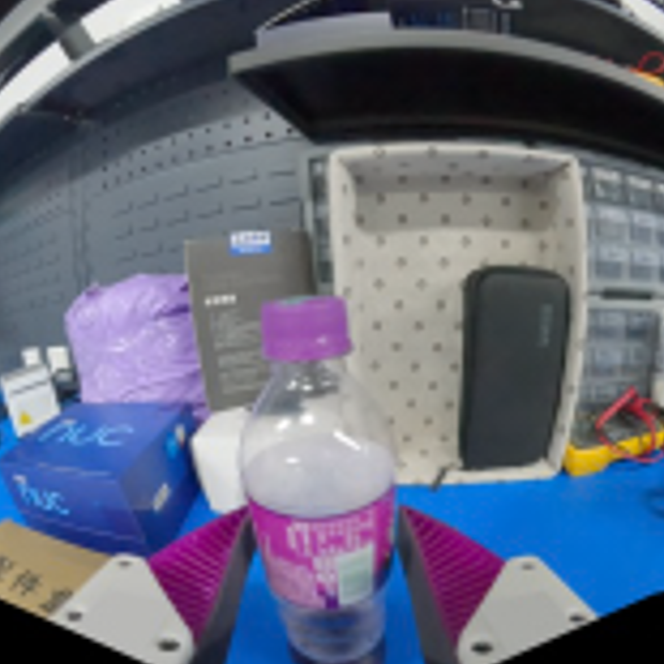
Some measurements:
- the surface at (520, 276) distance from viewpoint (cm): 31.5
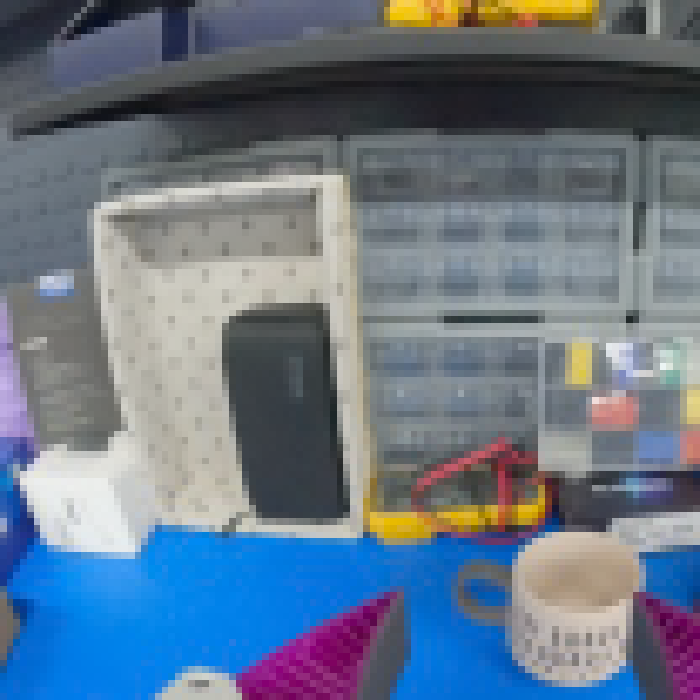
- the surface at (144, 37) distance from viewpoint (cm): 46.4
